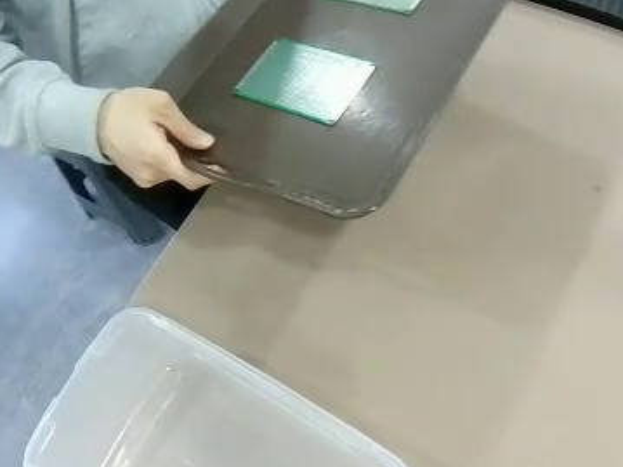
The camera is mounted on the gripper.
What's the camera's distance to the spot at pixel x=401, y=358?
roughly 23.5 inches

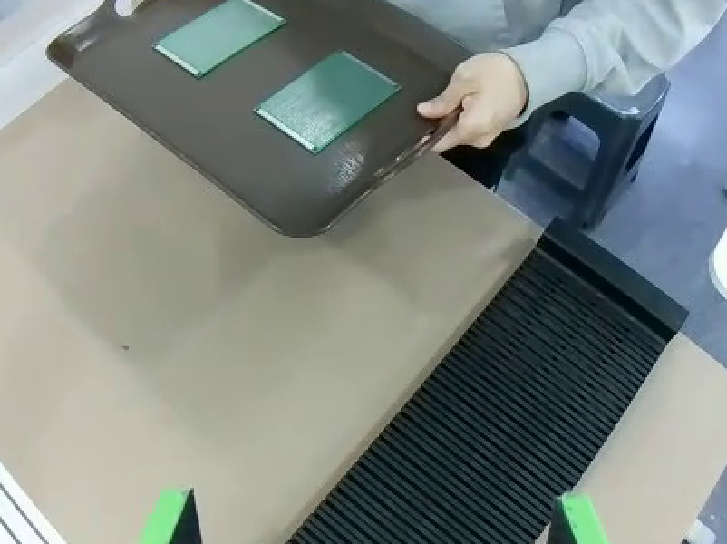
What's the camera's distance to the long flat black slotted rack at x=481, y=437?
roughly 23.9 inches

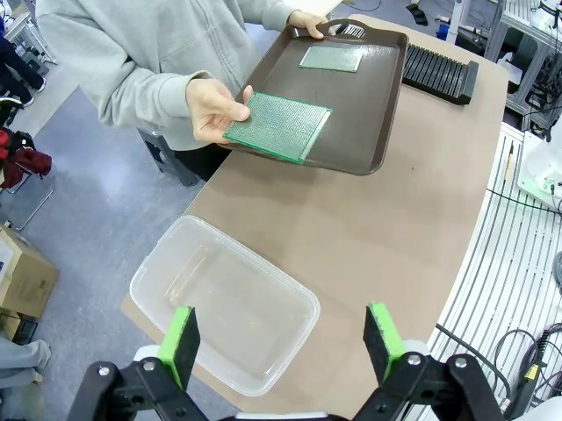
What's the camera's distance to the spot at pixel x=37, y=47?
roughly 114.3 inches

